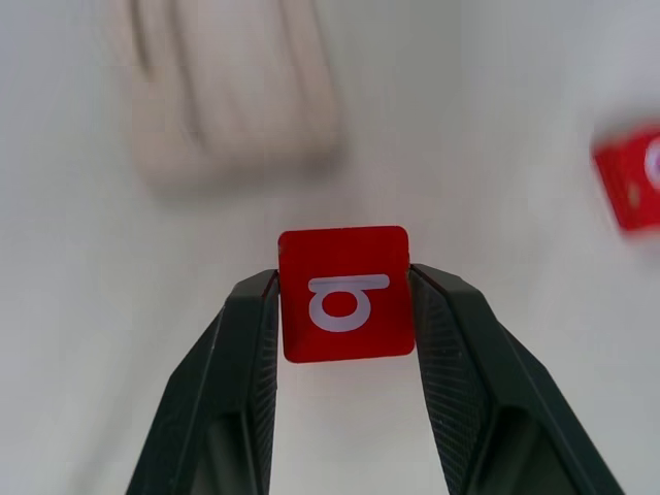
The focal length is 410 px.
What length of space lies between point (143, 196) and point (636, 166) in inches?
6.14

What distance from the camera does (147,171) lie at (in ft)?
0.40

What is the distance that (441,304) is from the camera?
7.6 cm

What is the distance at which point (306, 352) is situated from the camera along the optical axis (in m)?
0.10

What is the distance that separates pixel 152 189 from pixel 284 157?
0.04 metres

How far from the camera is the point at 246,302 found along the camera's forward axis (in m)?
0.07

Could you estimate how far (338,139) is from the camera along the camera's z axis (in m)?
0.13

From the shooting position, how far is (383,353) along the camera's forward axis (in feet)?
0.32

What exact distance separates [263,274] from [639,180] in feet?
0.41

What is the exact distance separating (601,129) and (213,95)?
130mm

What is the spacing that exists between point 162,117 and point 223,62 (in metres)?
0.03

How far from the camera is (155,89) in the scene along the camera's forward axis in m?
0.12

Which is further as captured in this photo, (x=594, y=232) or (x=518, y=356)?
(x=594, y=232)

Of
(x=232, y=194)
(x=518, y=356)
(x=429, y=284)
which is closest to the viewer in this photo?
(x=518, y=356)

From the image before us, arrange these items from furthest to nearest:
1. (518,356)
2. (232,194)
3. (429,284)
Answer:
(232,194)
(429,284)
(518,356)

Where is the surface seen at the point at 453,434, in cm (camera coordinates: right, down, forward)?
(2.2, 3.2, 7.0)

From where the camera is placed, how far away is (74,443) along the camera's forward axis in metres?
0.12

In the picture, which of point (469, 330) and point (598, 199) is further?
point (598, 199)

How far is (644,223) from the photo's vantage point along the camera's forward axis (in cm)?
13.1

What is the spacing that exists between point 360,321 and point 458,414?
1.37 inches

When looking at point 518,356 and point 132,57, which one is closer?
point 518,356

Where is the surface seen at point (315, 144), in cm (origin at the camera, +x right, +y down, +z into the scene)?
(-0.3, -3.2, 12.8)

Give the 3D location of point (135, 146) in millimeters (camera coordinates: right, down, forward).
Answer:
(-56, -30, 121)
